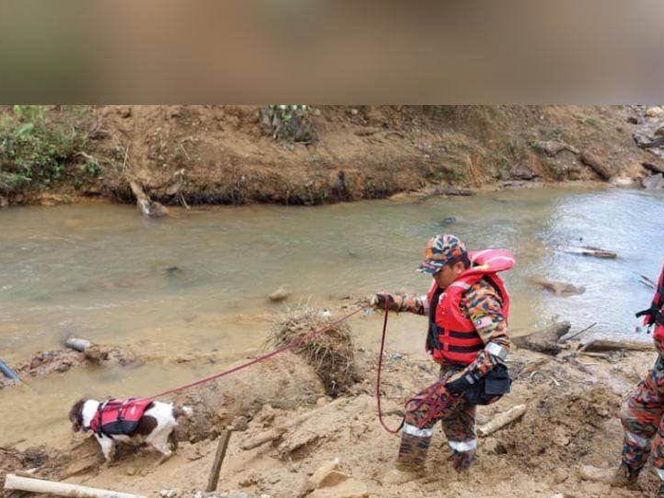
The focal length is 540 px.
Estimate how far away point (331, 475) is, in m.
3.988
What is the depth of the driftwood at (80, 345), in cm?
679.3
